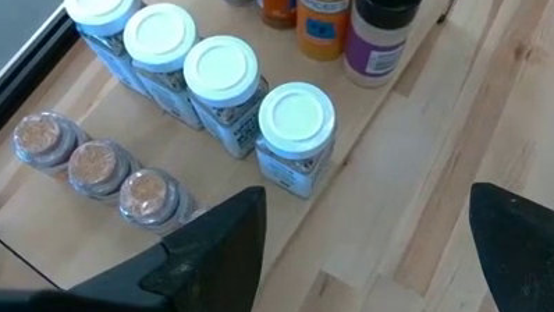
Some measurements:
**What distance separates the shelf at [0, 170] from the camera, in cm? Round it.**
43 cm

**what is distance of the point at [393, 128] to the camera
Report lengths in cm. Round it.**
42 cm

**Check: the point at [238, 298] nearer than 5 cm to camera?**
no

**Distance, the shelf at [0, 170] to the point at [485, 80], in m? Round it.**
0.46 m

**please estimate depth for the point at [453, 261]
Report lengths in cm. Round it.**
38 cm

